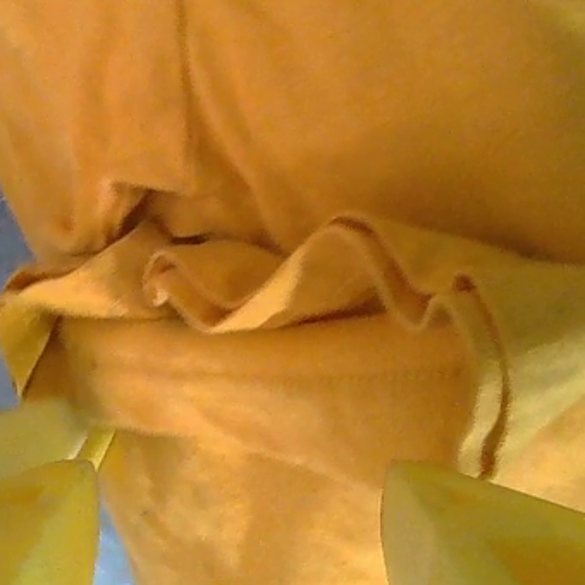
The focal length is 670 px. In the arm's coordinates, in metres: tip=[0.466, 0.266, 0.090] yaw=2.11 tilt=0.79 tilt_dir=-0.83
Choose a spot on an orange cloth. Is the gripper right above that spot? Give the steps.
Orange cloth: pixel (338, 119)
Going straight down, the gripper lands at: (415, 338)
Offset right in the image ≈ -0.028 m
Offset up in the image ≈ 0.029 m
Image right, in the arm's axes = (cos(yaw), sin(yaw)) = (cos(2.11), sin(2.11)) = (-0.513, 0.858)
Image up, in the arm's axes = (-sin(yaw), cos(yaw)) = (-0.858, -0.513)
Move = offset right · image right + offset up · image up = -0.028 · (-0.513, 0.858) + 0.029 · (-0.858, -0.513) = (-0.011, -0.039) m
New position = tip + move = (0.466, 0.266) + (-0.011, -0.039) = (0.455, 0.227) m
Length of the move = √((-0.011)² + (-0.039)²) = 0.041 m
Lined up (within 0.02 m)? 0.041 ≥ 0.02, so no
